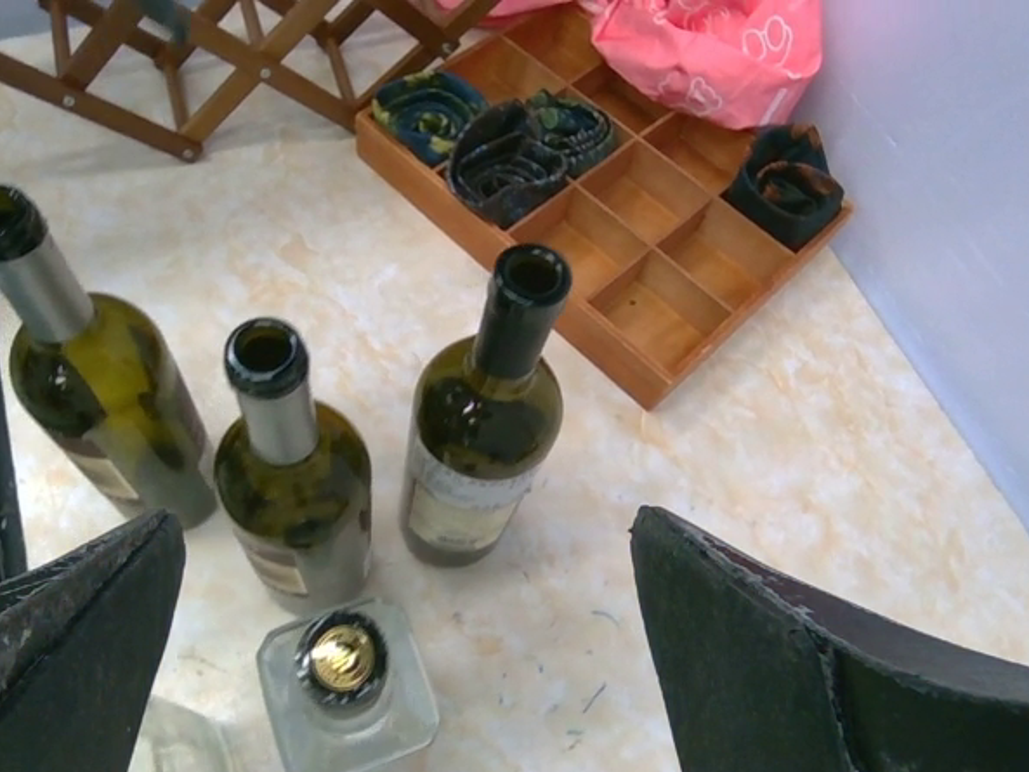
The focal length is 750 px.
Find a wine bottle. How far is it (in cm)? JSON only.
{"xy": [92, 368], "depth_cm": 34.2}
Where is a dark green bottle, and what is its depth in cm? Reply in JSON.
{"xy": [290, 472], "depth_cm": 31.7}
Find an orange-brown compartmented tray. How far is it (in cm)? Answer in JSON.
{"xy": [679, 268], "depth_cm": 59.2}
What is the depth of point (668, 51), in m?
0.630
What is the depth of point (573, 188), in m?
0.617
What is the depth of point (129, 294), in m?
0.601
